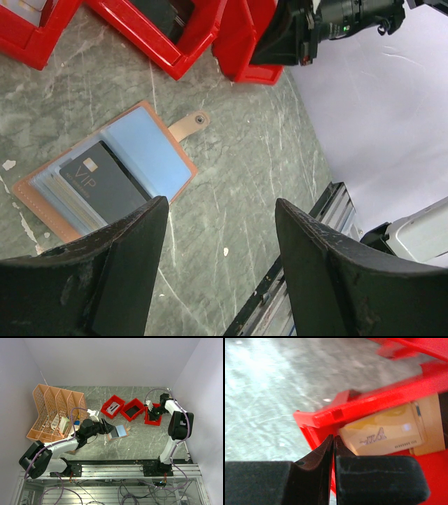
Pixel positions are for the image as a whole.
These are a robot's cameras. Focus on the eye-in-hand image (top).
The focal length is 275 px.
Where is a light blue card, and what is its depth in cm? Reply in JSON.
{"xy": [151, 157], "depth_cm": 28.5}
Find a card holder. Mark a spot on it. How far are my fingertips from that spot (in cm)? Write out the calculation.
Where the fingertips would meet: pixel (225, 204), depth ~ 14.9 cm
Card holder: pixel (184, 127), depth ~ 32.9 cm
Ahead = object depth - fingertip depth = 32.9 - 14.9 = 18.0 cm
Right of the fingertips ~ -4.8 cm
Down from the fingertips ~ -6.9 cm
Distance = sqrt(ahead**2 + right**2 + down**2) = sqrt(18.0**2 + (-4.8)**2 + (-6.9)**2) = 19.9 cm
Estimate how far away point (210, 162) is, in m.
0.367
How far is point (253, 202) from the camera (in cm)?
41.4
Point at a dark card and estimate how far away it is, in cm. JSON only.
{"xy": [105, 183], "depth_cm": 23.5}
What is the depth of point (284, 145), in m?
0.531
